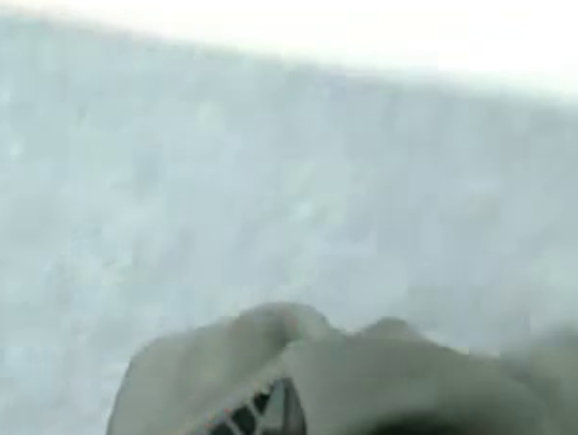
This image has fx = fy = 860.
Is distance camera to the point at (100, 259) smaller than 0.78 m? yes
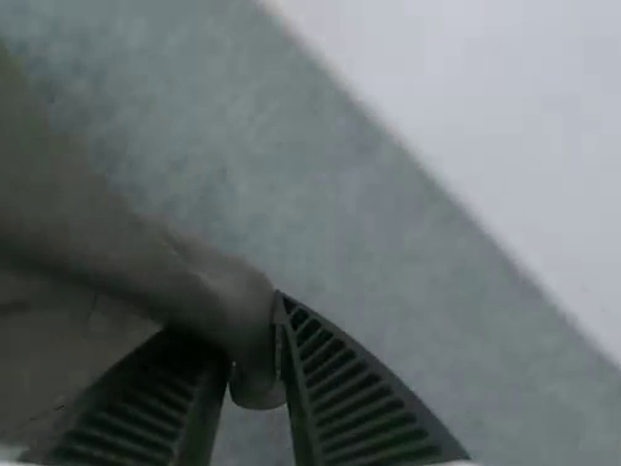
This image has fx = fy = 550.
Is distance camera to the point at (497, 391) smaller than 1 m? yes
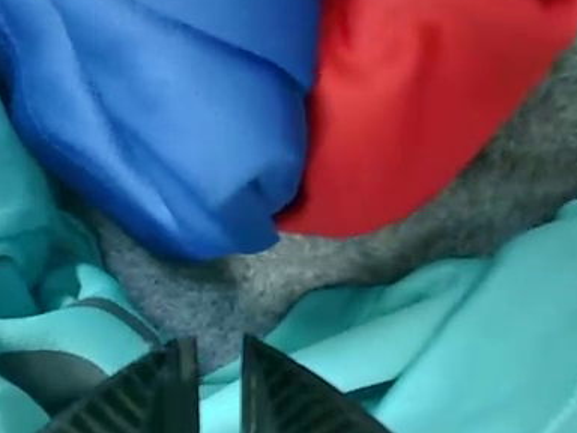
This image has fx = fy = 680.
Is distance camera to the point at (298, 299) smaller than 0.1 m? no
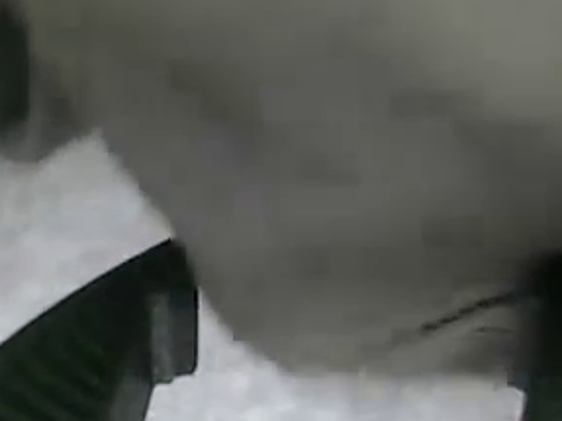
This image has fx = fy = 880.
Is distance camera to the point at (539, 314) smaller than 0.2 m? yes
